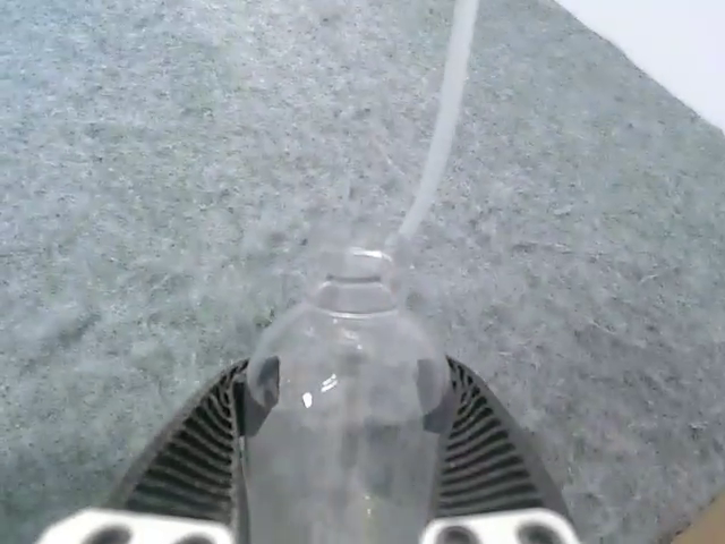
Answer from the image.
1. How far from pixel (x=73, y=153) is pixel (x=475, y=110) in centimeters? Format: JSON
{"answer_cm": 22.6}
2. Estimate the distance from the camera to pixel (x=698, y=321). Use centimeters. Format: JSON
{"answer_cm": 26.9}
3. camera to pixel (x=694, y=59) distance pls
Use centimeters. Format: JSON
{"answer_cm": 34.8}
4. Tell which is farther away: pixel (x=475, y=110) or pixel (x=511, y=360). Format: JSON
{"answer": "pixel (x=475, y=110)"}
5. how far away is pixel (x=67, y=257) from the camera in this shot
Use centimeters. Format: JSON
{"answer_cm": 23.0}
